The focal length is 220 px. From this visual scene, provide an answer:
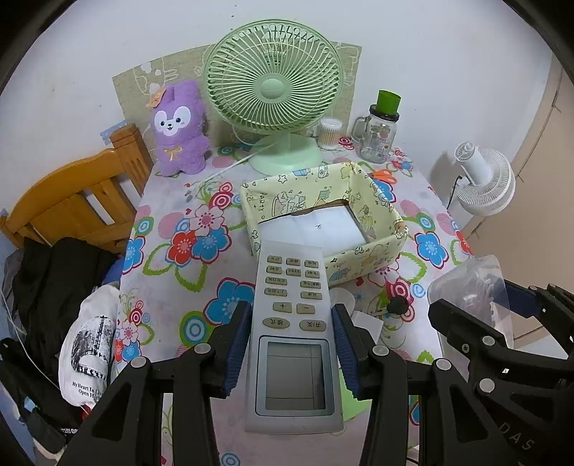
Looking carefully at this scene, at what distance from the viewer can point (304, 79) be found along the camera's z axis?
24.4 centimetres

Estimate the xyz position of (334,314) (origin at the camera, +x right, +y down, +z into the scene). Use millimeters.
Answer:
(24, 34, 111)

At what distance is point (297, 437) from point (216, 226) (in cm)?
36.4

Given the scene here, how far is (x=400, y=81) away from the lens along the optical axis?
1.383 feet

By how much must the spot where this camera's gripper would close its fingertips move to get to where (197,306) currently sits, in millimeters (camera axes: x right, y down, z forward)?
(-137, 50, 173)

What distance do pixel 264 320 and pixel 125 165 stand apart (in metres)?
0.594

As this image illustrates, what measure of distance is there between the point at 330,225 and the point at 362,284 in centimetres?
11.7

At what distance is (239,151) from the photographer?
1.682 ft

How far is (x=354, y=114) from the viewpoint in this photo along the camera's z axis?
0.517 meters

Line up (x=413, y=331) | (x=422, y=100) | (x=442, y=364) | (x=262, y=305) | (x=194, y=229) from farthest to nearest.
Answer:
1. (x=422, y=100)
2. (x=194, y=229)
3. (x=413, y=331)
4. (x=262, y=305)
5. (x=442, y=364)

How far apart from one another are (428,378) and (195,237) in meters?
0.387

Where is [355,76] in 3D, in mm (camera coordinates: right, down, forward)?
(169, -446, 415)

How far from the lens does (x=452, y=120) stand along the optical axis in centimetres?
53.1

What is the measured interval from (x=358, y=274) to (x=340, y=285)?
0.034 m

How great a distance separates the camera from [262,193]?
0.321m

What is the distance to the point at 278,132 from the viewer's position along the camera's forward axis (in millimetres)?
362

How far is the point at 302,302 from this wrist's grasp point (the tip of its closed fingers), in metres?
0.016

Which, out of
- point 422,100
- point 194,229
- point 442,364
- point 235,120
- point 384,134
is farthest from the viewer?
point 422,100

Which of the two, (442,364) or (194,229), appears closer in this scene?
(442,364)

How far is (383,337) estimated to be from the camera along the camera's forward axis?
0.931 ft

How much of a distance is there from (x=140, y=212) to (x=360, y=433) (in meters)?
0.574

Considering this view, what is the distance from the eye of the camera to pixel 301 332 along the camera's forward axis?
0.344ft

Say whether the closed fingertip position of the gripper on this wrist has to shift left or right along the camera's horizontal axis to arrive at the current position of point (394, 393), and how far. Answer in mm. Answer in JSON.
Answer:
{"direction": "right", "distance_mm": 34}

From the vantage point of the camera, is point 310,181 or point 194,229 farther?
point 194,229

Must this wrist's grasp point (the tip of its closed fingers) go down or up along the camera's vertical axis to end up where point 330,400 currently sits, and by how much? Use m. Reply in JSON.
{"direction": "down", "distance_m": 0.035}

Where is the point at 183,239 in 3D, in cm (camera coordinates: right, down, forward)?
(-19.3, -2.0, 36.7)
